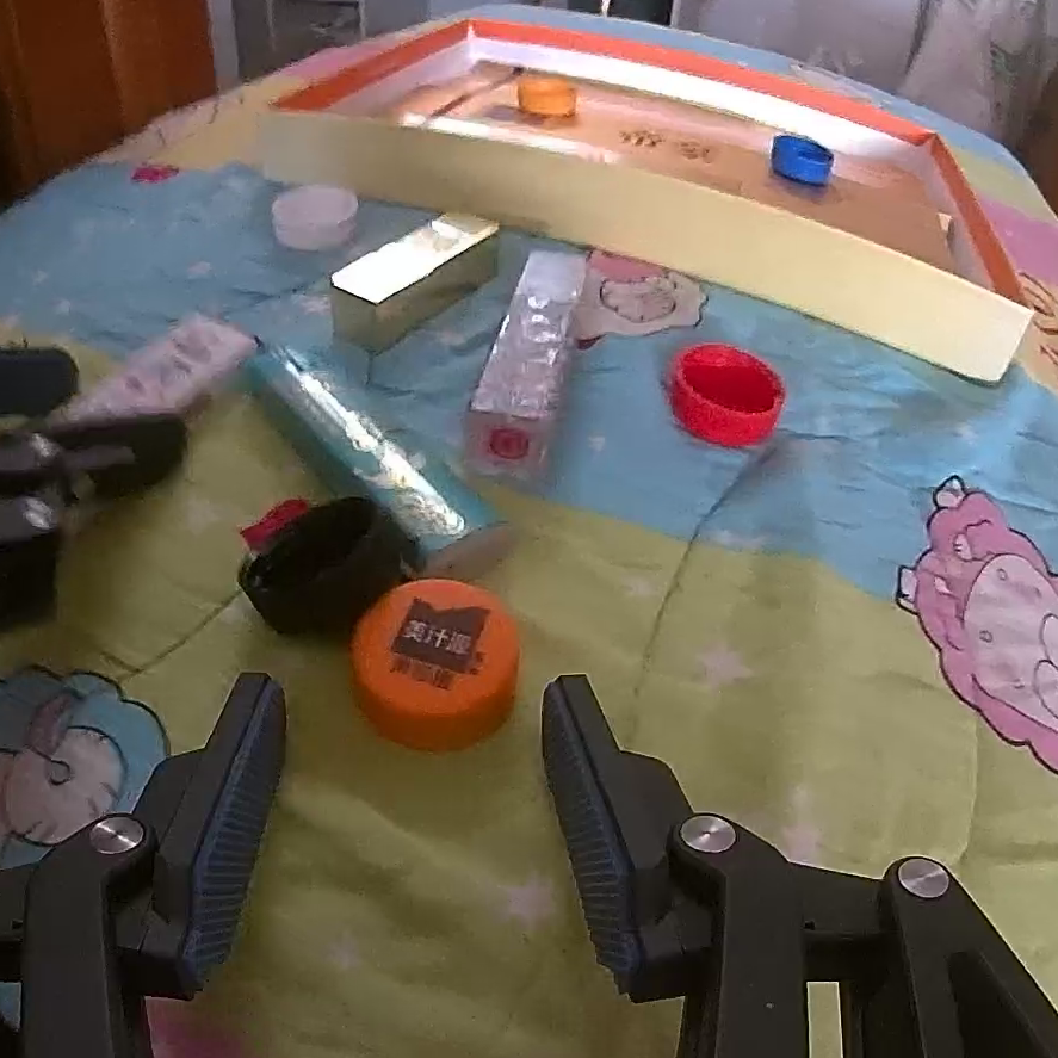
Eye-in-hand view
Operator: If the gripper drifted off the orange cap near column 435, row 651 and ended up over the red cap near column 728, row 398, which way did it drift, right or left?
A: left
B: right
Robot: B
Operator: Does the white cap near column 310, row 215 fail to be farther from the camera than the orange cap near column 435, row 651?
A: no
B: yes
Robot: A
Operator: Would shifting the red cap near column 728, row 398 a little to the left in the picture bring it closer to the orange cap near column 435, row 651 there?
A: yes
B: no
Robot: A
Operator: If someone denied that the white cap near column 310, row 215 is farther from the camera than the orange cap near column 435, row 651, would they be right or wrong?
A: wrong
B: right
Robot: A
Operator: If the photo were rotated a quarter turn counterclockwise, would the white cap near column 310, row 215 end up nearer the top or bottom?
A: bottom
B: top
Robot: A
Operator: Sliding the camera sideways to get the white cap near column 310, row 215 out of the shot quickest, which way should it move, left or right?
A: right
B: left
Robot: A
